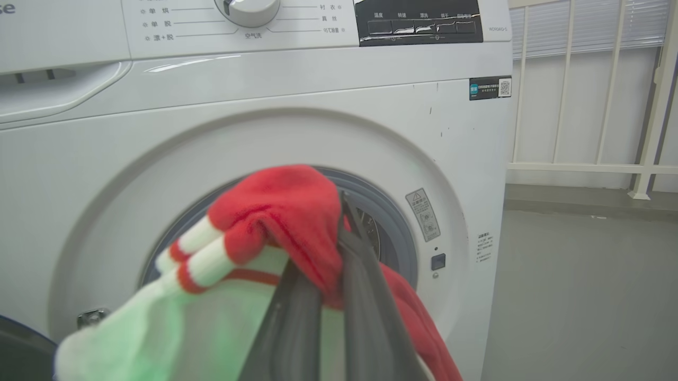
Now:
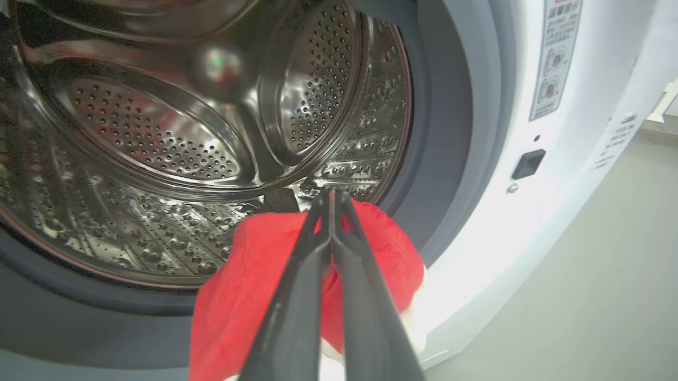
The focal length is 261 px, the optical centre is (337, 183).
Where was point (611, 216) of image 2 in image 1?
[609, 294]
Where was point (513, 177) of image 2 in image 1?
[432, 269]
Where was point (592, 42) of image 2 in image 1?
[441, 208]
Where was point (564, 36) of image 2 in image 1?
[425, 209]
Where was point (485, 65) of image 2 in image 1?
[389, 226]
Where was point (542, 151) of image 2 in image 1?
[443, 254]
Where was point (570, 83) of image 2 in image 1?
[441, 223]
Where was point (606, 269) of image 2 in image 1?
[606, 346]
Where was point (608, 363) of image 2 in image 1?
out of view
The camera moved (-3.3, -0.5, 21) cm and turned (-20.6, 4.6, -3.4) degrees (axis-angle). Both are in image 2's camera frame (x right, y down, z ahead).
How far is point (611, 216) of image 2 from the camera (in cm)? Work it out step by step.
Match in image 1: (609, 294)
Lens distortion: too large to triangulate
Depth: about 79.3 cm
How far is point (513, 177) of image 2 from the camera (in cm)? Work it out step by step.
Match in image 1: (432, 269)
Lens distortion: small
Without the rotation = (432, 269) rotated by (20.6, -4.6, 3.4) degrees = (402, 176)
Disparity in x = 402 - 513 = -111 px
Pixels from centre = 402 - 337 = 65 px
Depth = (focal length * move right - pixels from centre * move ahead) / disparity = (261 * (-3.3) - 65 * 21) / (-111) = (-861.3 - 1365) / (-111) = -2226.3 / (-111) = 20.1 cm
